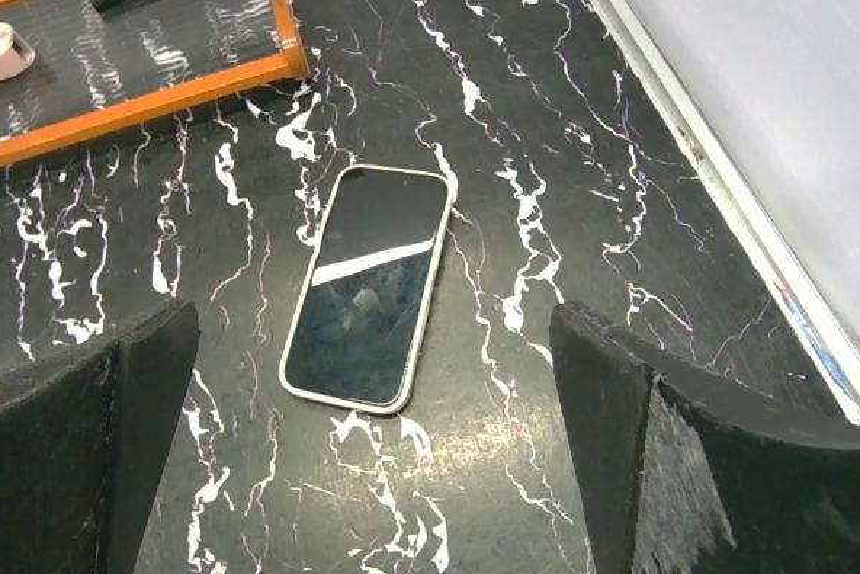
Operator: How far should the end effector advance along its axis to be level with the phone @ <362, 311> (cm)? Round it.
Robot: 13cm.
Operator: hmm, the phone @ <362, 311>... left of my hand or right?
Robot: Left.
